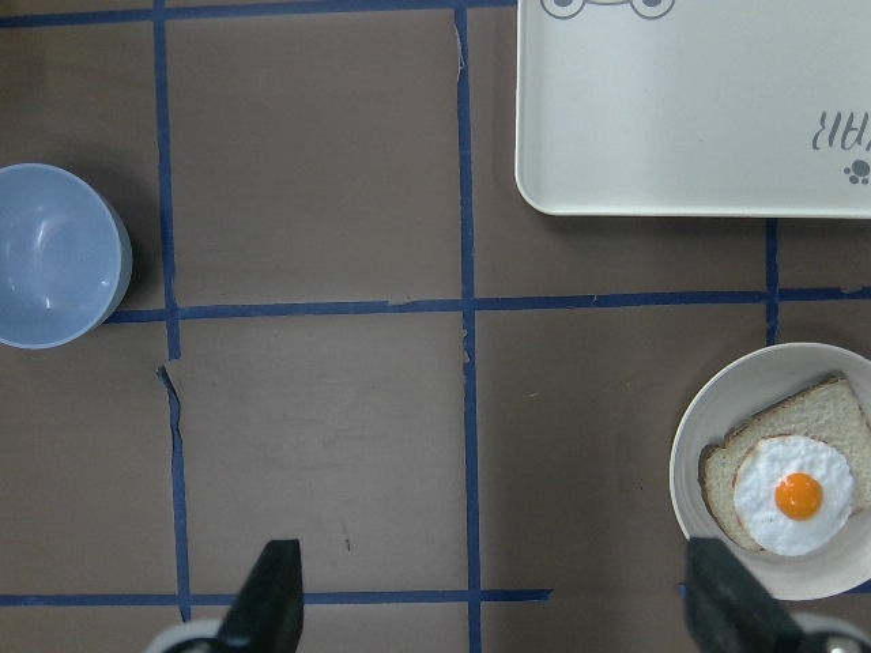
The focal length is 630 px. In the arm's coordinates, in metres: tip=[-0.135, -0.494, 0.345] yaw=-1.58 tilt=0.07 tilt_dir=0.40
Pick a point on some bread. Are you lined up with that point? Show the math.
Bread: at (824, 414)
Where the gripper would land: (467, 382)
Offset right in the picture ≈ 0.273 m
Offset up in the picture ≈ -0.023 m
Picture right, in the arm's axes = (cos(yaw), sin(yaw)) = (cos(-1.58), sin(-1.58)) = (-0.009, -1.000)
Picture up, in the arm's axes = (-sin(yaw), cos(yaw)) = (1.000, -0.009)
Move = offset right · picture right + offset up · picture up = 0.273 · (-0.009, -1.000) + (-0.023) · (1.000, -0.009) = (-0.025, -0.273) m
Goal = tip + move = (-0.135, -0.494) + (-0.025, -0.273) = (-0.160, -0.767) m
Distance to move = √((-0.025)² + (-0.273)²) = 0.274 m
Lined up (within 0.02 m)? 0.274 ≥ 0.02, so no
